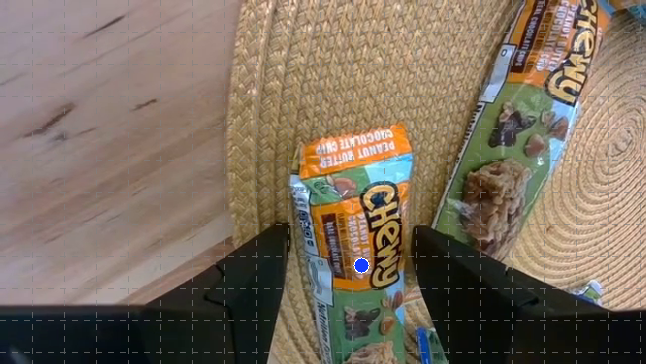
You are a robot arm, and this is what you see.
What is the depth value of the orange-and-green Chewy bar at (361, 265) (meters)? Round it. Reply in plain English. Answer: By my estimate, the orange-and-green Chewy bar at (361, 265) is 0.10 metres from the camera.
